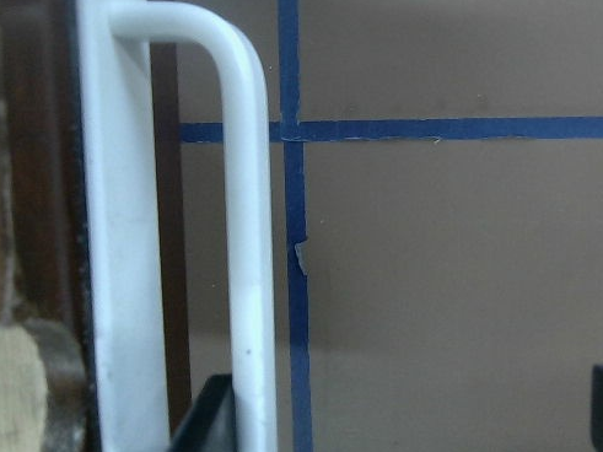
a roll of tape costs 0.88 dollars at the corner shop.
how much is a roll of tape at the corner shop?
it costs 0.88 dollars.
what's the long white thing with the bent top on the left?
it looks like a white bar handle.
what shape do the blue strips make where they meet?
a cross
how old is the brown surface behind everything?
i can't tell its age from a photo.
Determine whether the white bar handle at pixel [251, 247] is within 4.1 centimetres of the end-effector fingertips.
nope
